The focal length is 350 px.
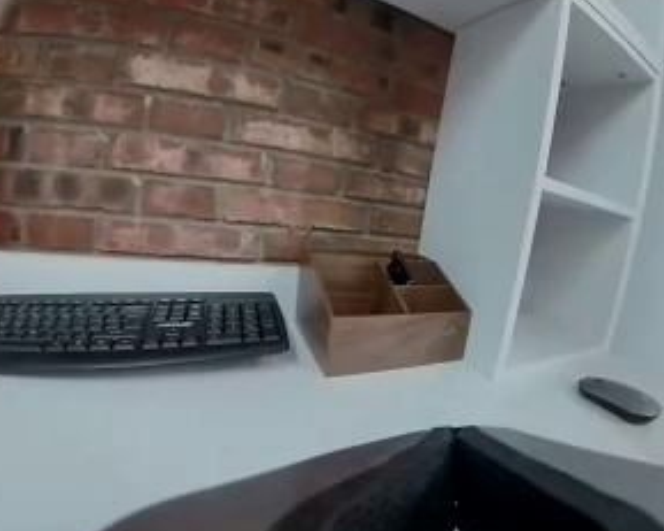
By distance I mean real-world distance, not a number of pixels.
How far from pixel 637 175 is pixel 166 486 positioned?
705 millimetres

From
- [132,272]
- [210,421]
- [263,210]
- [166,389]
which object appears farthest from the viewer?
[263,210]

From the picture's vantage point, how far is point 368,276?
19.19 inches

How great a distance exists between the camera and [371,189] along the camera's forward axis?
61.1cm

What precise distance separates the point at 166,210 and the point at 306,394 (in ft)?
1.15

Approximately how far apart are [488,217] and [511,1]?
31.1 centimetres

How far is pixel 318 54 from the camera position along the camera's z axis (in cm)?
52.6

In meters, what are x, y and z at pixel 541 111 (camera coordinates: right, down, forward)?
(0.228, -0.181, 0.325)

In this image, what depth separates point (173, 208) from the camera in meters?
0.53

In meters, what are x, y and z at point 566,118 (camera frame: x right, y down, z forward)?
(0.448, -0.303, 0.548)

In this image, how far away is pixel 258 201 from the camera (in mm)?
563

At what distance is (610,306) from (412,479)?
580mm

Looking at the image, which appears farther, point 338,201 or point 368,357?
point 338,201

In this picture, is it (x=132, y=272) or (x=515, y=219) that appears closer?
(x=515, y=219)

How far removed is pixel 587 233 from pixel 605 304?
0.449ft

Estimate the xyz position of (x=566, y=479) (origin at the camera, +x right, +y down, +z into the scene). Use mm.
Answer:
(50, 51, 60)

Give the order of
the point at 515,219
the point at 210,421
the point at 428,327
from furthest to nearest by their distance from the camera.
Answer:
the point at 428,327 → the point at 515,219 → the point at 210,421

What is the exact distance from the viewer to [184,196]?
1.745 ft

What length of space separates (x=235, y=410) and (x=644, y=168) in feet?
2.17

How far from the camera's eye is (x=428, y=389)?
367 mm

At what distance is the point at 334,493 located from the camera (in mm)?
71

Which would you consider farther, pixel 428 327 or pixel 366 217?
pixel 366 217

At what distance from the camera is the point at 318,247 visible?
608 millimetres
